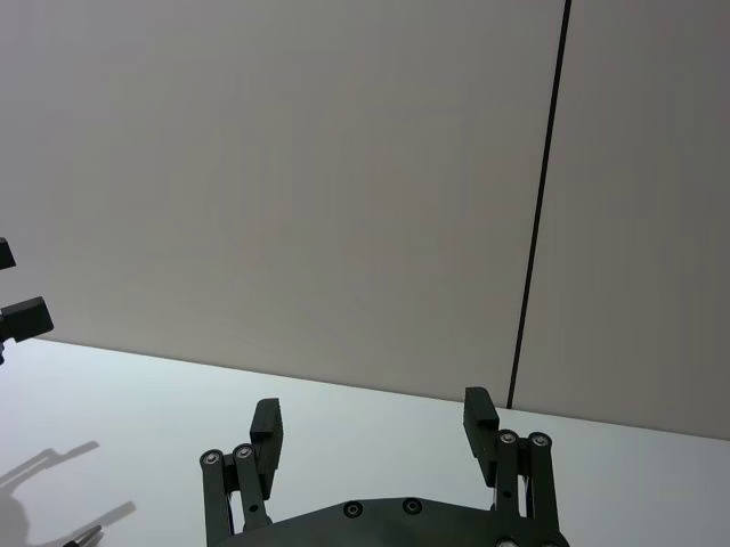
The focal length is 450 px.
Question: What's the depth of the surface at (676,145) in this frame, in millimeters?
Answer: 309

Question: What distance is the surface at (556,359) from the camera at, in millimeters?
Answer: 391

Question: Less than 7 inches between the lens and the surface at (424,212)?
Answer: no

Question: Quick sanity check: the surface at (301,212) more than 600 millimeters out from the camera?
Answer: no

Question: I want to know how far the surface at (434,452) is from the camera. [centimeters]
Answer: 36.8

